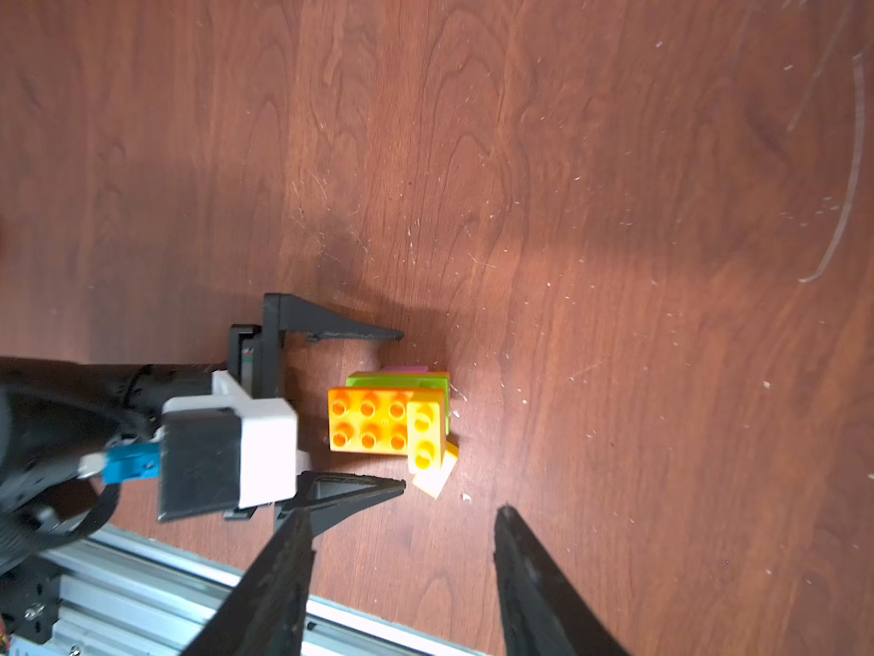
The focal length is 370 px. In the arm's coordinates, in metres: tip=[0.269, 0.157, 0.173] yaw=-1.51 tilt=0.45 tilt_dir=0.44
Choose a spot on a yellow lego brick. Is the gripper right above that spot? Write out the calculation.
Yellow lego brick: at (425, 420)
Where the gripper would land: (441, 411)
Gap right in the picture ~ -0.009 m
Gap up in the picture ~ -0.004 m
Picture right, in the arm's axes = (cos(yaw), sin(yaw)) = (cos(-1.51), sin(-1.51)) = (0.061, -0.998)
Picture up, in the arm's axes = (-sin(yaw), cos(yaw)) = (0.998, 0.061)
Move = gap right * picture right + gap up * picture up = -0.009 * (0.061, -0.998) + (-0.004) * (0.998, 0.061) = (-0.005, 0.009) m
New position = tip + move = (0.269, 0.157) + (-0.005, 0.009) = (0.264, 0.166) m
Distance to move = sqrt((-0.005)**2 + 0.009**2) = 0.010 m
Lined up (within 0.02 m)? 0.010 < 0.02, so yes
